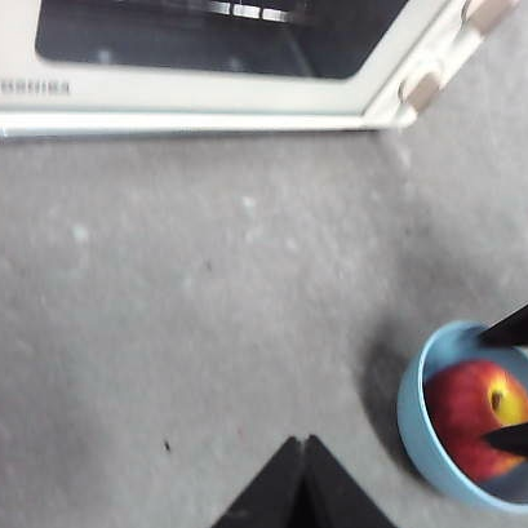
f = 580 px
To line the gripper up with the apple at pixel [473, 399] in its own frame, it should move 10.2 centimetres to the right and 10.6 centimetres down.
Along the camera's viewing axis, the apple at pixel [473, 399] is 35.9 centimetres out.
